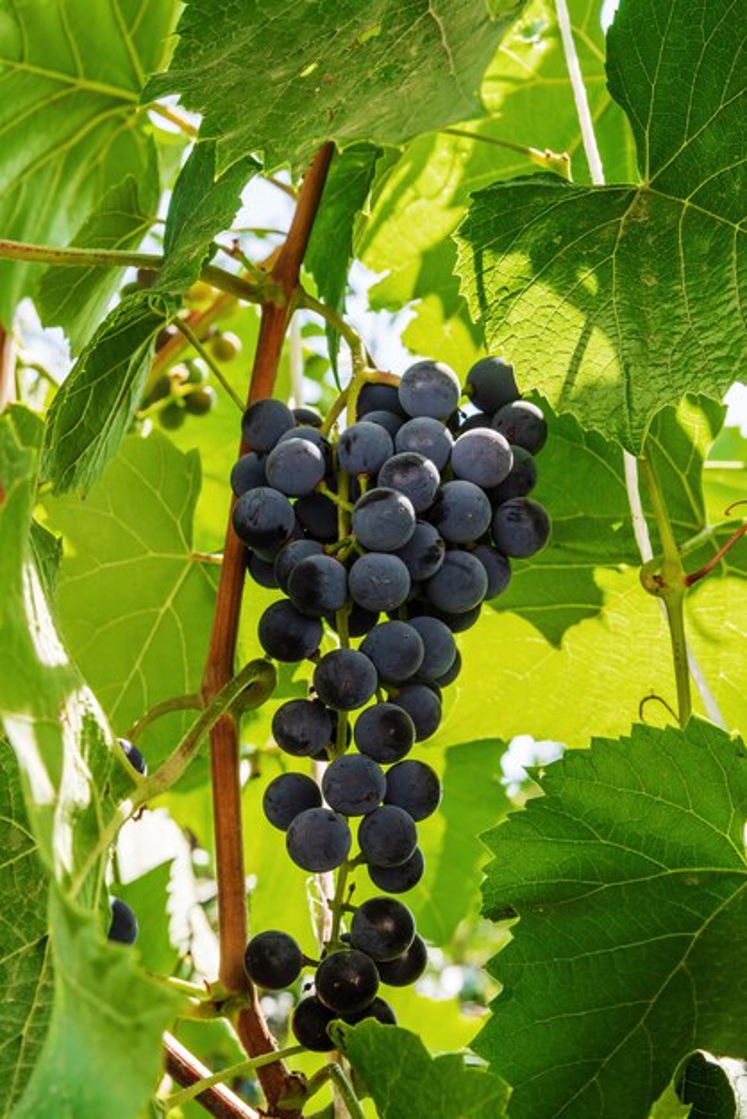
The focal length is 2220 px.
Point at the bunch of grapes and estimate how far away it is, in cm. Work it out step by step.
Pixel: (392, 626)
Edge pixels: (322, 1050), (419, 363)
Span in the image = sqrt((419 - 322)^2 + (1050 - 363)^2) = 694 px
Physical span: about 17.4 cm
Distance = focal length * physical span / span in the image = 2220 * 17.4 / 694 = 55.7 cm
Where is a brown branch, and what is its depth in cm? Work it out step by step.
Pixel: (224, 665)
Edge pixels: (267, 1094), (324, 151)
Span in the image = sqrt((324 - 267)^2 + (1094 - 151)^2) = 945 px
Physical span: about 25.1 cm
Distance = focal length * physical span / span in the image = 2220 * 25.1 / 945 = 59.0 cm
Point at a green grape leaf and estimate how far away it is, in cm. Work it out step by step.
Pixel: (138, 587)
Edge pixels: (134, 437), (152, 765)
Span in the image = sqrt((152 - 134)^2 + (765 - 437)^2) = 328 px
Physical span: about 11.0 cm
Distance = focal length * physical span / span in the image = 2220 * 11.0 / 328 = 74.5 cm
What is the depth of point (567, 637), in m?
0.730
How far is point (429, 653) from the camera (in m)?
0.556
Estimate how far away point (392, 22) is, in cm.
55.3
